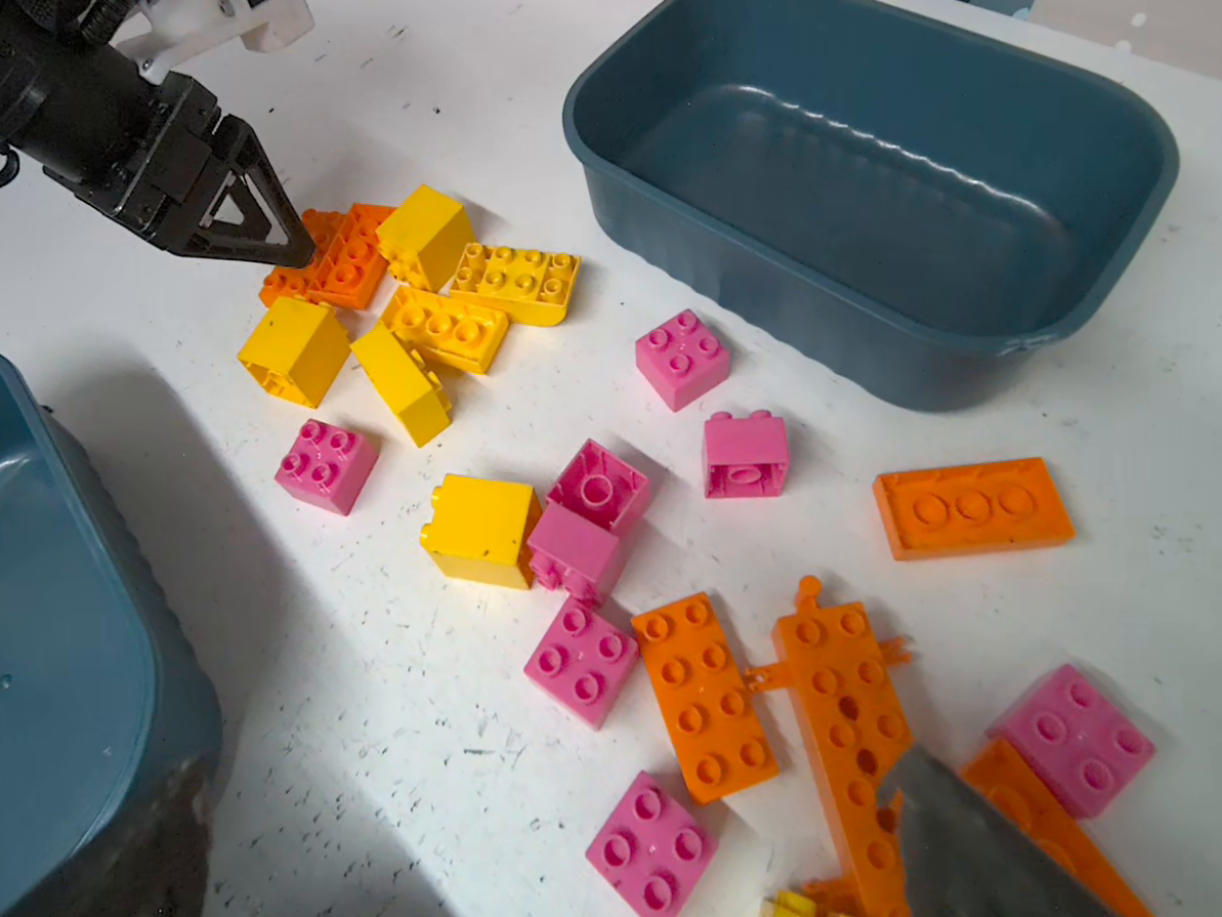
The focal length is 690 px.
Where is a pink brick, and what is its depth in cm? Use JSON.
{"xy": [584, 659], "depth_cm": 25.5}
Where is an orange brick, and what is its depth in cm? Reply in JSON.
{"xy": [966, 509], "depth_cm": 27.3}
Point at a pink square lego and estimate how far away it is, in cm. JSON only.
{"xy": [652, 851], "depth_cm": 22.2}
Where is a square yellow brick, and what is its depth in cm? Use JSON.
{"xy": [297, 347], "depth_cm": 33.4}
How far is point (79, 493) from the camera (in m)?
0.269
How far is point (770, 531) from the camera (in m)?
0.289
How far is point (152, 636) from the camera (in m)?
0.236
